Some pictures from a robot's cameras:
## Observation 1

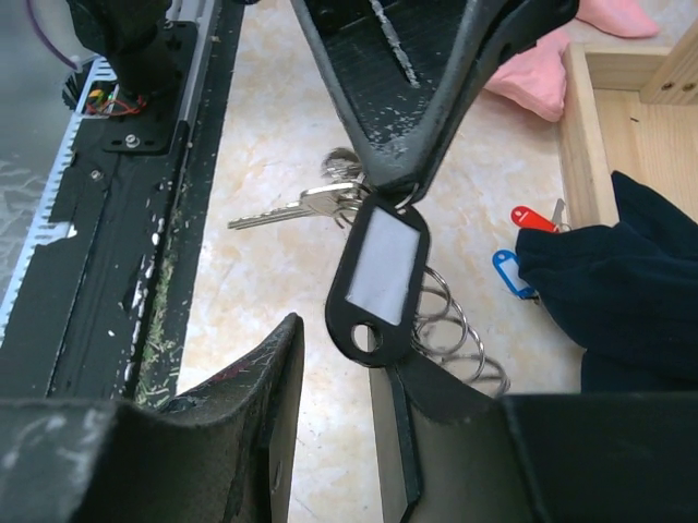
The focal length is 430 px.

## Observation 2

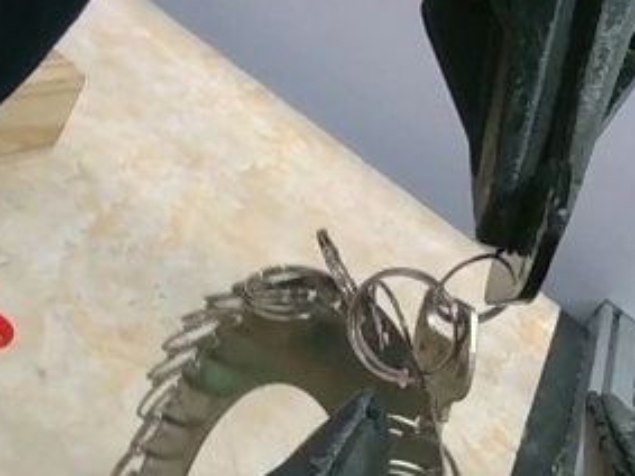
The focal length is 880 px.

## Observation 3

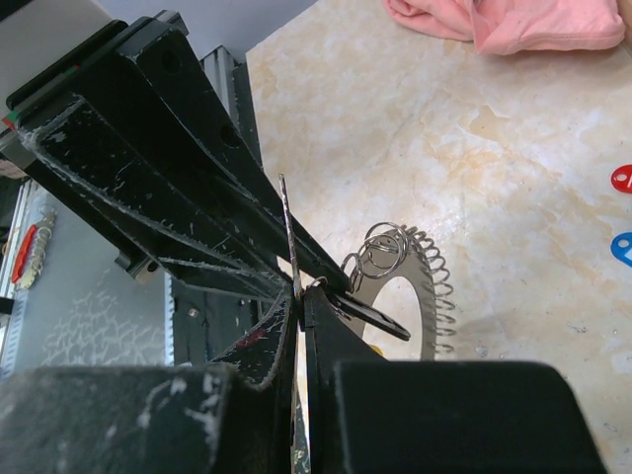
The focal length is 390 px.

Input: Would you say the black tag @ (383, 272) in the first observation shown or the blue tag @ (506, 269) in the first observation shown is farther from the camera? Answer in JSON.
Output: {"result": "blue tag"}
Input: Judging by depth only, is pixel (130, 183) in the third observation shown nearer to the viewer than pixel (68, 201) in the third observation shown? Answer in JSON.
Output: {"result": true}
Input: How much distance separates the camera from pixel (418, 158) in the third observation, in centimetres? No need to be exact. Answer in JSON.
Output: {"result_cm": 38}
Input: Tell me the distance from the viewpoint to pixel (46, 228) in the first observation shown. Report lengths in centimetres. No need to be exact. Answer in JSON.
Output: {"result_cm": 41}
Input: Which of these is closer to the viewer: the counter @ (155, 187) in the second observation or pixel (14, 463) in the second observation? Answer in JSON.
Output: {"result": "pixel (14, 463) in the second observation"}
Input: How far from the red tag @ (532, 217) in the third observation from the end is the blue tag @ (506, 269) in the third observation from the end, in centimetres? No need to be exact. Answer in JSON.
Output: {"result_cm": 6}
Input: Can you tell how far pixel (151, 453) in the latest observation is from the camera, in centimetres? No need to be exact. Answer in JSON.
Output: {"result_cm": 3}
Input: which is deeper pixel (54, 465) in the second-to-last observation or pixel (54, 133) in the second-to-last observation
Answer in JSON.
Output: {"result": "pixel (54, 133) in the second-to-last observation"}
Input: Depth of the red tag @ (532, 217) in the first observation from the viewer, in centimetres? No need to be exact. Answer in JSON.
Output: {"result_cm": 41}
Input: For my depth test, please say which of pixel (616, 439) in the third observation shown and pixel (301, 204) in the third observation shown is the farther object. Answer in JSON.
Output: {"result": "pixel (301, 204) in the third observation shown"}
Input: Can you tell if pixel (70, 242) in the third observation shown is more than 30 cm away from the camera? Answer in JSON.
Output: {"result": true}
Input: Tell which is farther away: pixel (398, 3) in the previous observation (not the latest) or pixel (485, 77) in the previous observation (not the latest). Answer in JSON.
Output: {"result": "pixel (398, 3) in the previous observation (not the latest)"}
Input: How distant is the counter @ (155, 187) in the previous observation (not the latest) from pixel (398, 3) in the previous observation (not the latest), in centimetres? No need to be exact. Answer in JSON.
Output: {"result_cm": 35}
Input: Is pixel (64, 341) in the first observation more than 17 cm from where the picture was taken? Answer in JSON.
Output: {"result": true}
